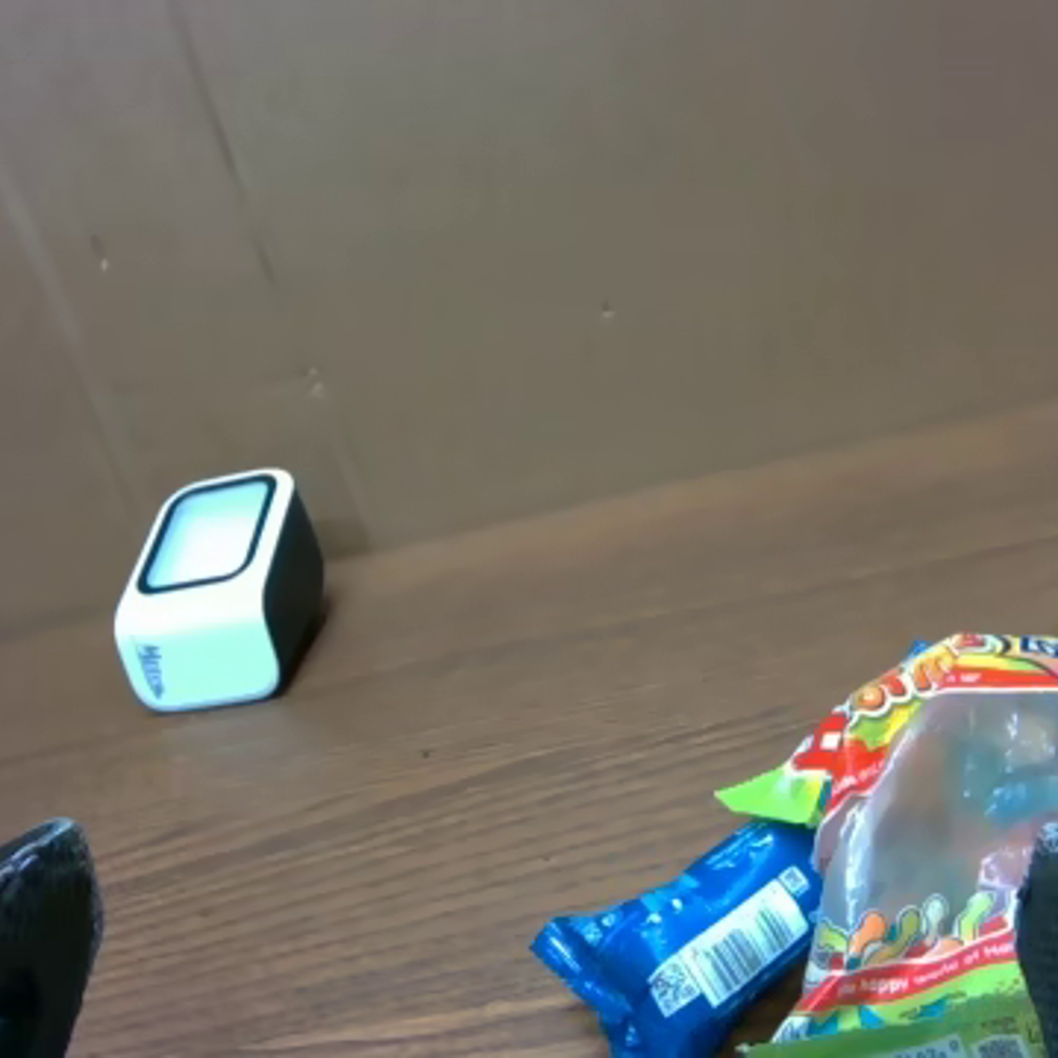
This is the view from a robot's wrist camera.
Operator: What is the 3D position of the white barcode scanner relative to the camera, given as x, y, z in cm with axes x right, y down, z forward?
Robot: (-17.2, 3.5, 49.9)
Operator: Provide the 3D position vector of the blue Oreo pack in the camera's frame, axes x right, y down, z forward, in cm.
Robot: (3.2, 11.9, 25.9)
